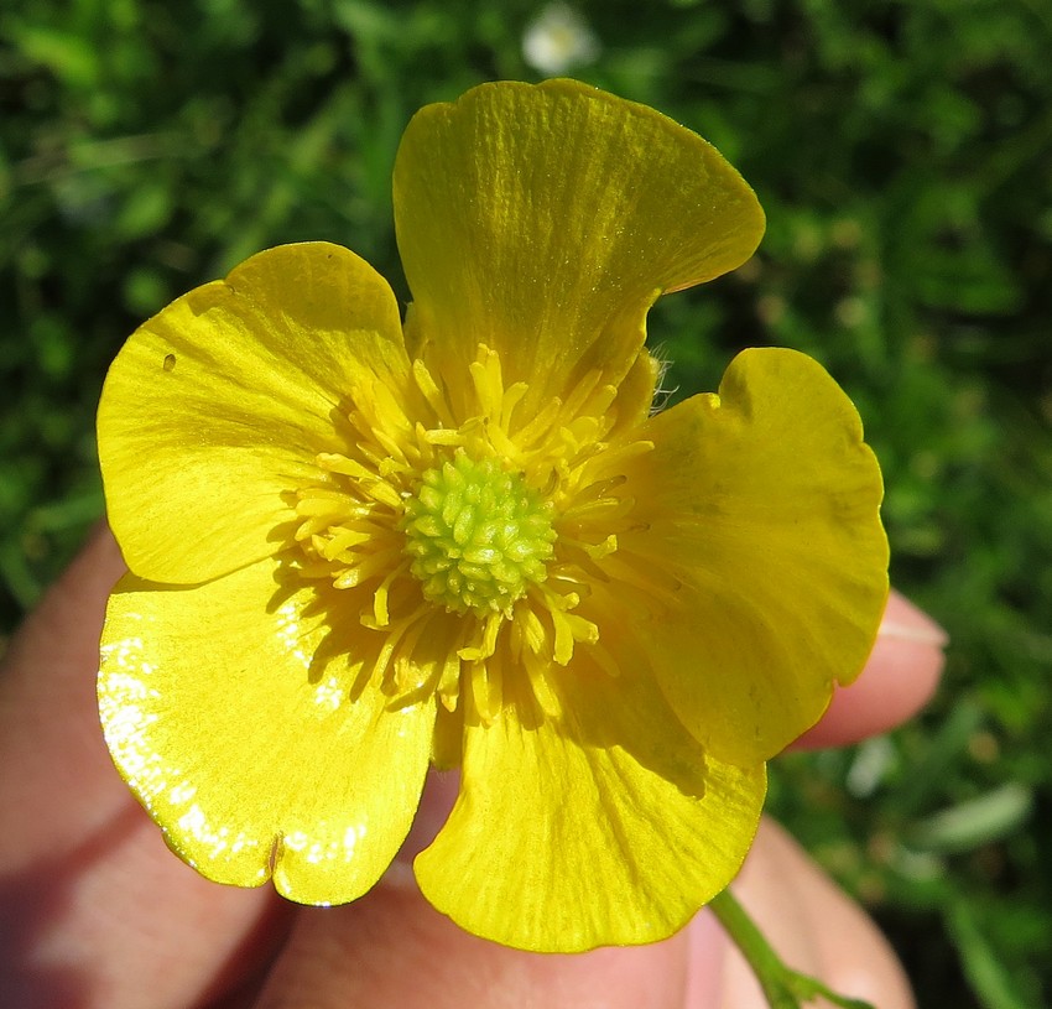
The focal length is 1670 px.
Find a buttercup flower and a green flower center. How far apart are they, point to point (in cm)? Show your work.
Buttercup flower: at (483, 539), depth ≈ 6.5 cm
Green flower center: at (477, 535), depth ≈ 6.5 cm
Difference across the image ≈ 0.0 cm
Depth difference = 6.5 - 6.5 = 0.0 cm
Straight-line distance = √(difference across the image² + depth difference²) = √(0.0² + 0.0²) = 0.0 cm
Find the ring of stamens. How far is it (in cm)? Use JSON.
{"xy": [473, 532], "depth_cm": 6.5}
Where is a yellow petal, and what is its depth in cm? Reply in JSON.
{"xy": [759, 554], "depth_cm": 6.1}
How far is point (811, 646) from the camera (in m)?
0.06
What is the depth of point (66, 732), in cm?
8.8
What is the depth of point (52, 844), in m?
0.09
